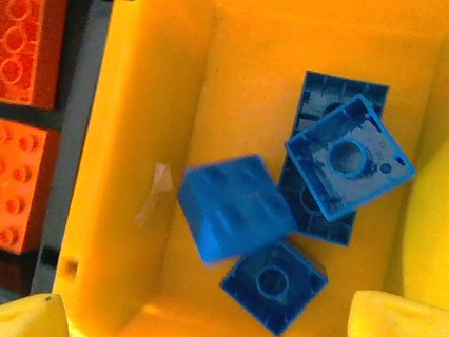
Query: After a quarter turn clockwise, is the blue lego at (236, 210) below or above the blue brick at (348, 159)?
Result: Above
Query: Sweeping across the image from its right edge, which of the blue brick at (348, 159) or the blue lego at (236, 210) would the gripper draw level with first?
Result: The blue brick
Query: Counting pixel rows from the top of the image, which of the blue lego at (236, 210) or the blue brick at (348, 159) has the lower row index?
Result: The blue brick
